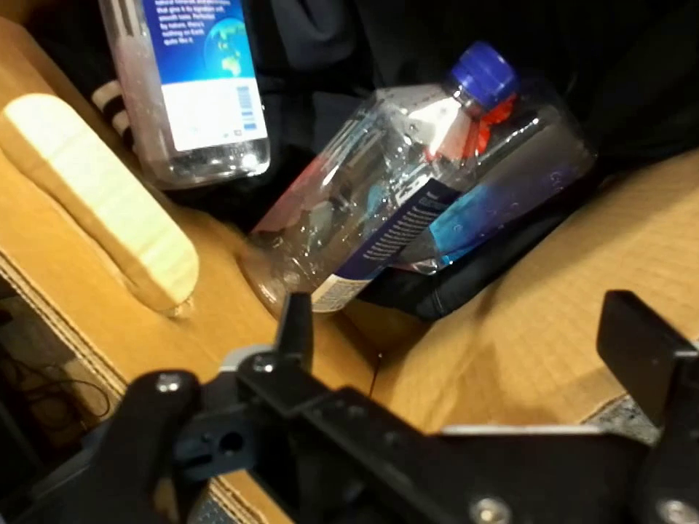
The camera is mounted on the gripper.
Query: Please determine how far apart point [162, 215] and the brown box walls at [663, 211] are.
[a] 24 centimeters
[b] 11 centimeters
[c] 5 centimeters
[d] 51 centimeters
Result: [a]
Query: Given point [134, 427] and the brown box walls at [663, 211], return the one farther from the camera.
[a] the brown box walls at [663, 211]
[b] point [134, 427]
Result: [a]
Query: Does point [162, 215] fall at a range of less than 50 centimeters from the camera?
[a] No
[b] Yes
Result: [b]
Query: For this image, determine the depth of point [618, 318].
[a] 39 centimeters
[b] 15 centimeters
[c] 24 centimeters
Result: [b]
Query: the depth at point [599, 286]?
[a] 25 centimeters
[b] 48 centimeters
[c] 93 centimeters
[d] 13 centimeters
Result: [a]
Query: What's the additional depth of point [328, 116] compared with point [626, 294]?
[a] 8 centimeters
[b] 27 centimeters
[c] 18 centimeters
[d] 13 centimeters
Result: [c]
Query: How far off is point [171, 428] from whoever took this picture?
[a] 5 centimeters
[b] 10 centimeters
[c] 1 centimeter
[d] 2 centimeters
Result: [b]
